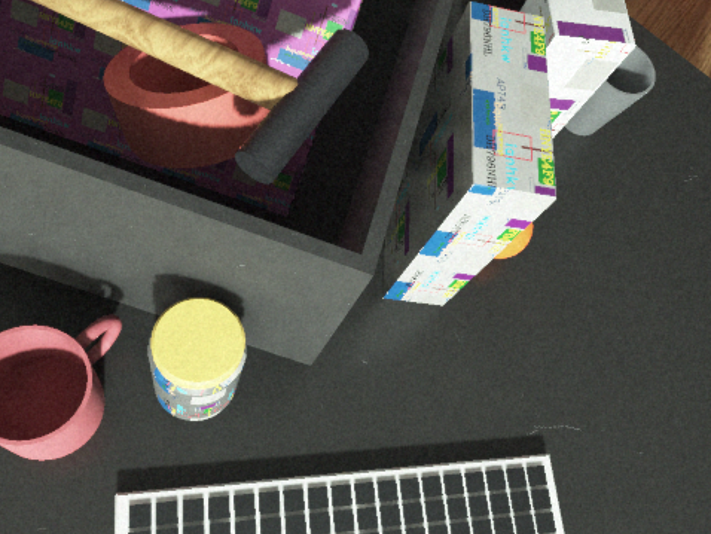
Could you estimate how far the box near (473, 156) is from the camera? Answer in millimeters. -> 447
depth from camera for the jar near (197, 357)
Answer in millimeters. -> 454
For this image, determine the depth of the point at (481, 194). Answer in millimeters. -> 449
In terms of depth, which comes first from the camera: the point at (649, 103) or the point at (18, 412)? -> point at (18, 412)
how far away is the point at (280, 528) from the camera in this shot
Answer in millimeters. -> 531
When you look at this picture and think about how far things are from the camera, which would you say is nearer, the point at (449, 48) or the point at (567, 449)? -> point at (449, 48)
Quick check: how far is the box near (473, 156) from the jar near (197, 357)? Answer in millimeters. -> 221
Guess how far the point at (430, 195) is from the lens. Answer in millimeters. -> 530
